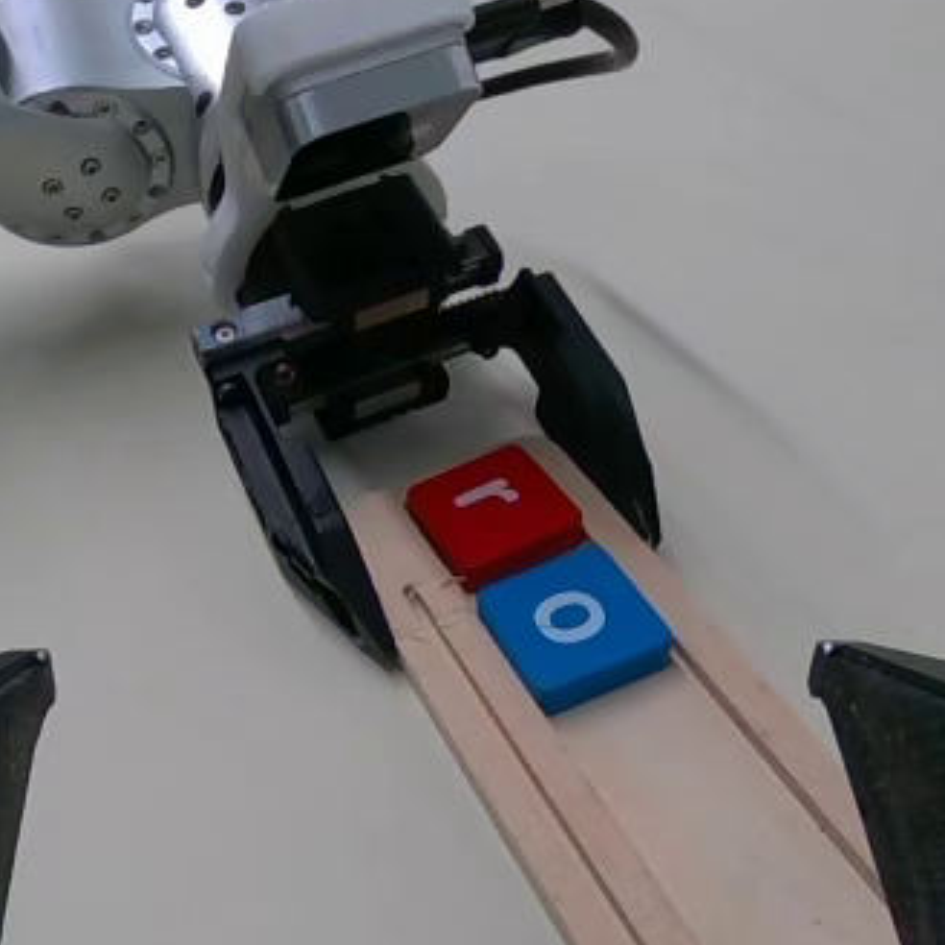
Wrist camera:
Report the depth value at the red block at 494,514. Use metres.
0.267

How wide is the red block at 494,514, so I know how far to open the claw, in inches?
1.3

